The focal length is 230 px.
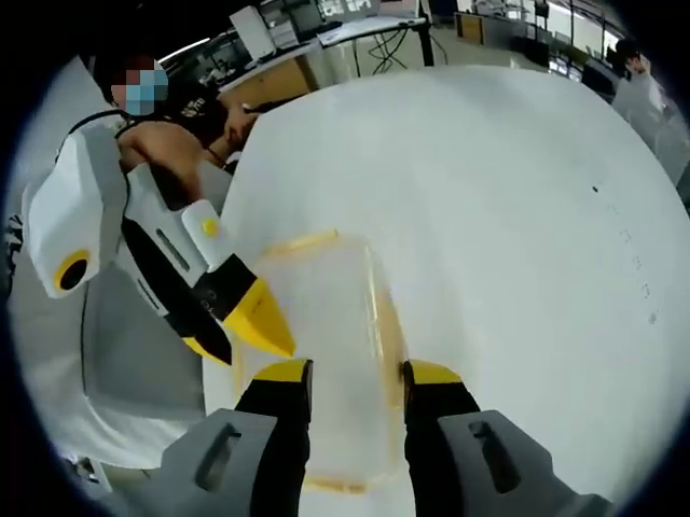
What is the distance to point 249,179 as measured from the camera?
0.358 m

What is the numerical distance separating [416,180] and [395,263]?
0.112 metres

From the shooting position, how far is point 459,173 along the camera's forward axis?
24.3cm

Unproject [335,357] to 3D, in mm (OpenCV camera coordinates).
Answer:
(-15, 86, 195)

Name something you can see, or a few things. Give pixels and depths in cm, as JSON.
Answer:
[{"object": "round white table", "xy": [518, 217], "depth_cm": 20.0}, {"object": "container", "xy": [323, 312], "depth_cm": 21.6}]

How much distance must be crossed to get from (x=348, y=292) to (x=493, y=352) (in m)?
0.147

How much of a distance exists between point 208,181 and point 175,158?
333mm

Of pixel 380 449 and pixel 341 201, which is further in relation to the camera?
pixel 341 201

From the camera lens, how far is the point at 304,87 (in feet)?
4.730

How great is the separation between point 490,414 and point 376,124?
1.289 feet

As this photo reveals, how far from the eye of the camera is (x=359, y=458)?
147 mm

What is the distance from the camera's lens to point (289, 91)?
1436 mm

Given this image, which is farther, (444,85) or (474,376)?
(444,85)

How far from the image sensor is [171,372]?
0.640ft

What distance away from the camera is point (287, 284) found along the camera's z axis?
0.241 m

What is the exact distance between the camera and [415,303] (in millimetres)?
197

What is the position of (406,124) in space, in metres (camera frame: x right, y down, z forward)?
(0.087, -0.221, 0.309)

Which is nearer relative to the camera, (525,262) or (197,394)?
(525,262)
